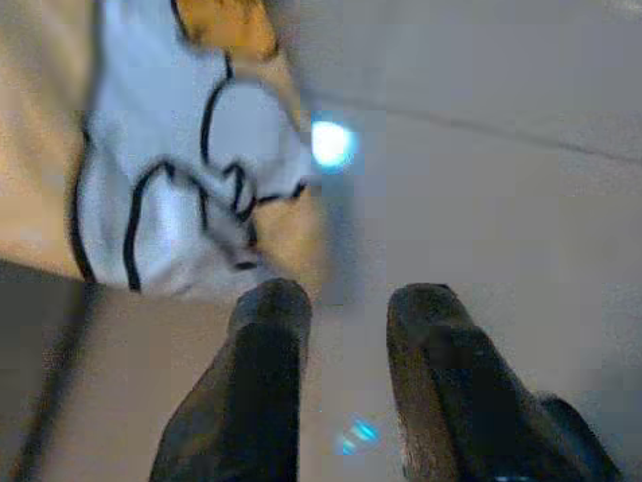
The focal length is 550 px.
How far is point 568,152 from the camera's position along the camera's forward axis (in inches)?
27.56

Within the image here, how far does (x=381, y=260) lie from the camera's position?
61.1 centimetres

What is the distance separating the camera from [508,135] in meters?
0.70

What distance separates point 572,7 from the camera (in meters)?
0.84

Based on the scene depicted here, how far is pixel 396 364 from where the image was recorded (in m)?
0.10

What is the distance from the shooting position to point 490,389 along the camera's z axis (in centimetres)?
6.7

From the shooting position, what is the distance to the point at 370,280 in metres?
0.60

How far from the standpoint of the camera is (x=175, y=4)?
33.0 centimetres

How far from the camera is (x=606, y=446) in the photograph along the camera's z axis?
0.53m
